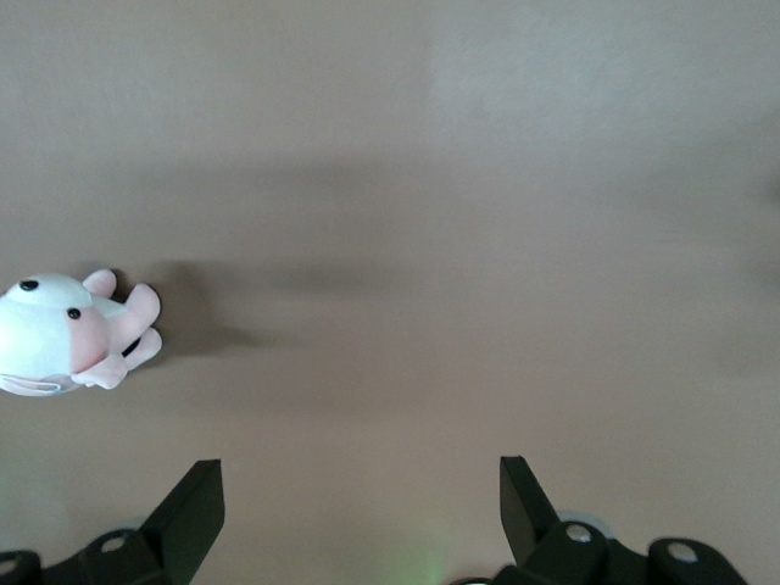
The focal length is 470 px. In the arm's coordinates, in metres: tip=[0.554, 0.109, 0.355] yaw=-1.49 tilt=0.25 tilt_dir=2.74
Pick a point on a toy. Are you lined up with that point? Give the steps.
Toy: at (68, 338)
Where the gripper would land: (419, 238)
Offset right in the picture ≈ -0.307 m
Offset up in the picture ≈ -0.064 m
Picture right, in the arm's axes = (cos(yaw), sin(yaw)) = (cos(-1.49), sin(-1.49)) = (0.081, -0.997)
Picture up, in the arm's axes = (-sin(yaw), cos(yaw)) = (0.997, 0.081)
Move = offset right * picture right + offset up * picture up = -0.307 * (0.081, -0.997) + (-0.064) * (0.997, 0.081) = (-0.089, 0.301) m
New position = tip + move = (0.554, 0.109) + (-0.089, 0.301) = (0.465, 0.410) m
Length of the move = sqrt((-0.089)^2 + 0.301^2) = 0.314 m
Lined up (within 0.02 m)? 0.314 >= 0.02, so no
